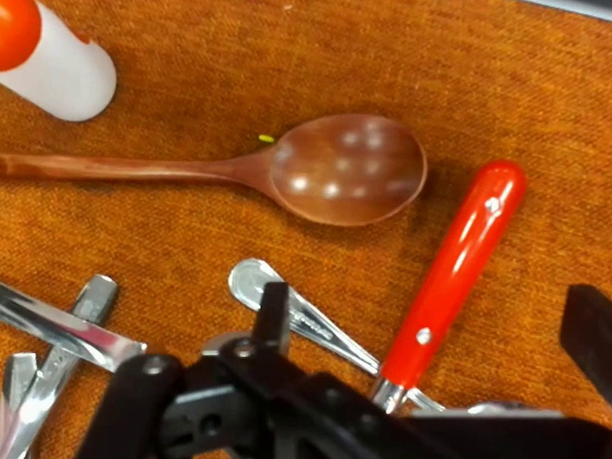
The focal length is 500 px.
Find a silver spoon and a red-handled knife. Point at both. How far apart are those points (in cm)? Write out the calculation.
Silver spoon: at (330, 336), depth ~ 18.5 cm
Red-handled knife: at (452, 272), depth ~ 16.8 cm
Difference in the image plane ~ 4.8 cm
Depth difference = 18.5 - 16.8 = 1.7 cm
Total distance = sqrt(difference in the image plane**2 + depth difference**2) = sqrt(4.8**2 + 1.7**2) = 5.1 cm
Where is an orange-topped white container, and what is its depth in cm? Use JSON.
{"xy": [49, 62], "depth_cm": 16.6}
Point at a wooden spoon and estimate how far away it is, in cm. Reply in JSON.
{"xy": [345, 170], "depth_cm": 17.7}
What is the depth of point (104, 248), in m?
0.197
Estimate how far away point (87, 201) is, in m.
0.200
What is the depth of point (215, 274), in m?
0.193
